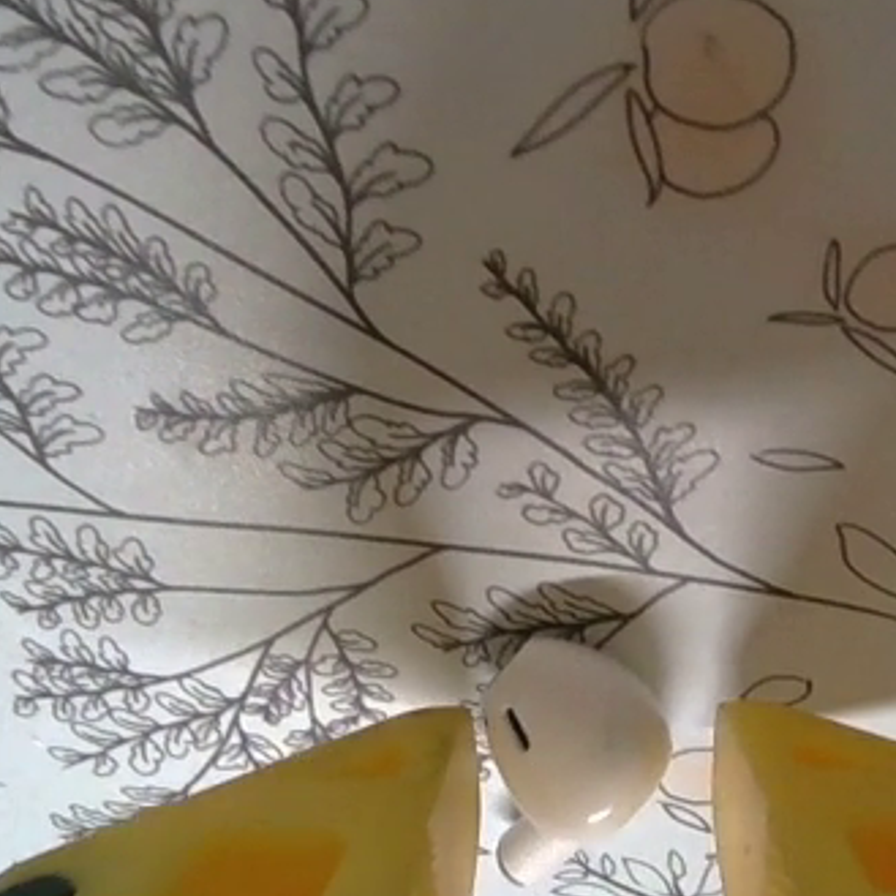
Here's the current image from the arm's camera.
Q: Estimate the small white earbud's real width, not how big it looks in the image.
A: 15 mm
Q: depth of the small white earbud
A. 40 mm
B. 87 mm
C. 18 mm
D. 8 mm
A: B. 87 mm
